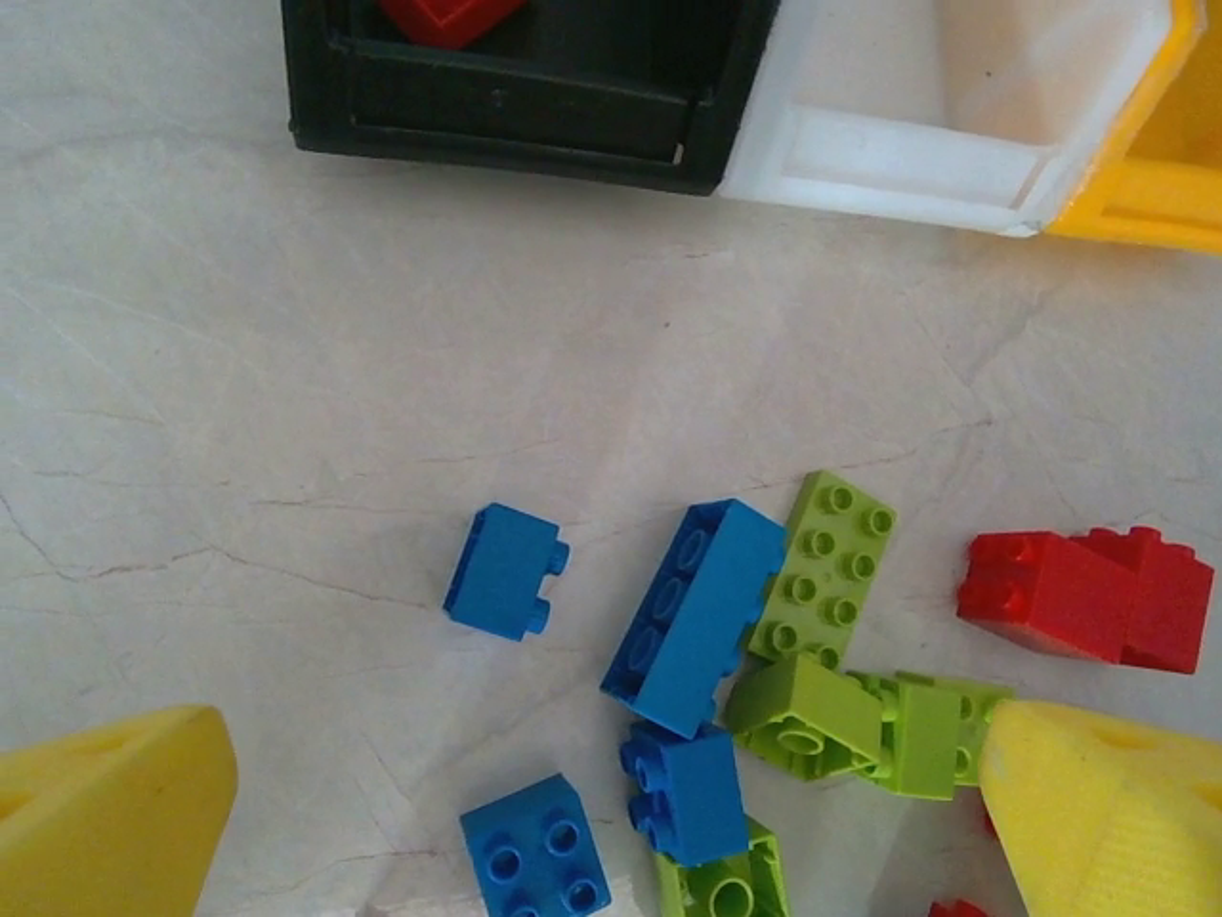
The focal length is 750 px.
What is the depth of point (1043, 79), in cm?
24.7
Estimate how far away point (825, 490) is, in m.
0.243
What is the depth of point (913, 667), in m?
0.255
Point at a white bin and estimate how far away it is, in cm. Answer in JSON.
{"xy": [917, 155], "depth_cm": 23.1}
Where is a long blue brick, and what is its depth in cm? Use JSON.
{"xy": [692, 612], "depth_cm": 20.3}
